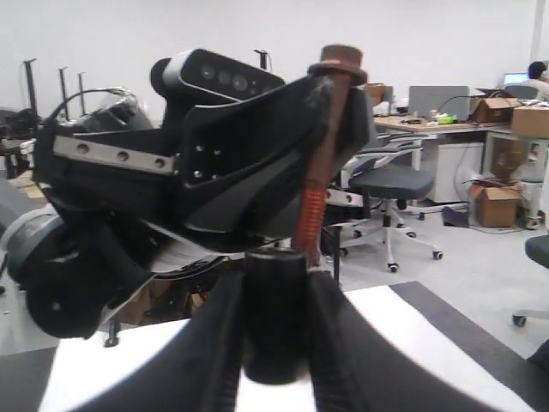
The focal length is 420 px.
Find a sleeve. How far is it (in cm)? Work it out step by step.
Position in the image: (274, 313)
Endpoints: (274, 247), (274, 384)
Apparent span = 384 - 247 = 137 px
Actual span ≈ 3.5 cm
Depth = focal length * actual span / apparent span = 420 * 3.5 / 137 = 10.7 cm
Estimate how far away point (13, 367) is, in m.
0.646
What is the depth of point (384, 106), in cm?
472.9
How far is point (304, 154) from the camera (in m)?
0.146
